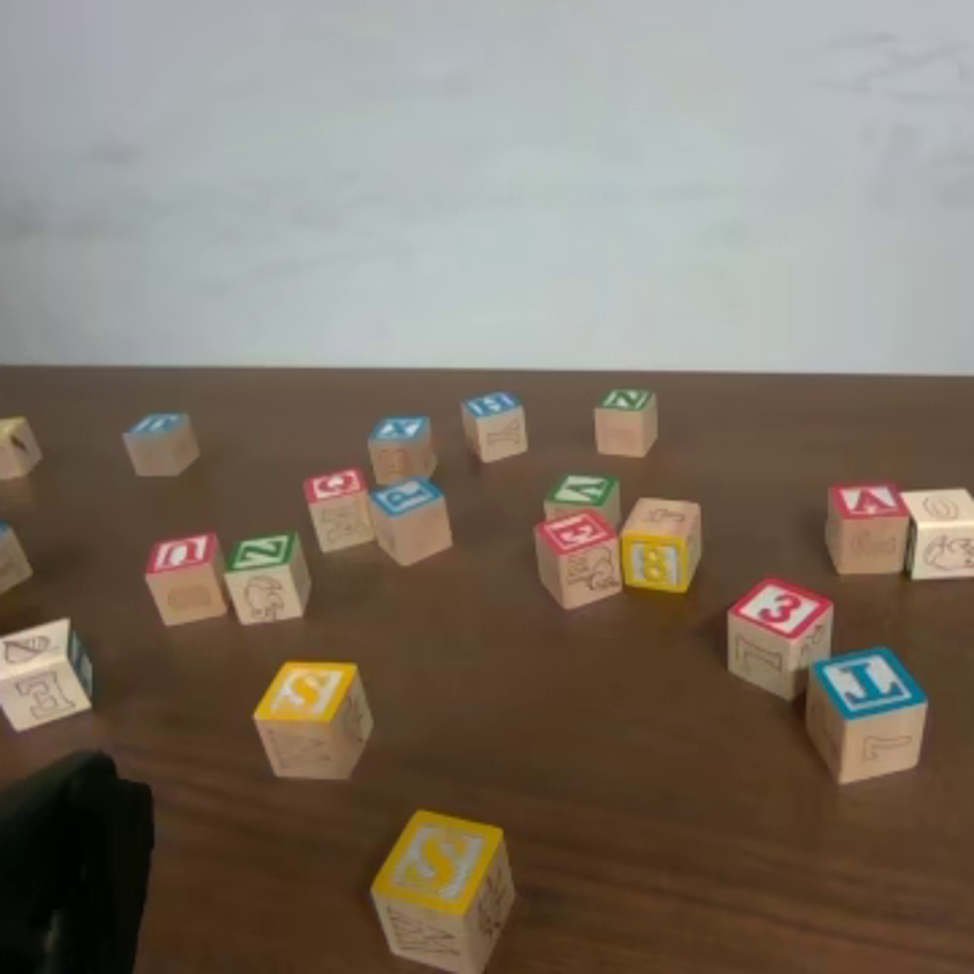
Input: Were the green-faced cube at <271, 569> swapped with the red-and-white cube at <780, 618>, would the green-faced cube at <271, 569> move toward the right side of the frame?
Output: yes
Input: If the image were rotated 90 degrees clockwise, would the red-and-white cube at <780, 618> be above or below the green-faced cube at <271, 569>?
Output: below
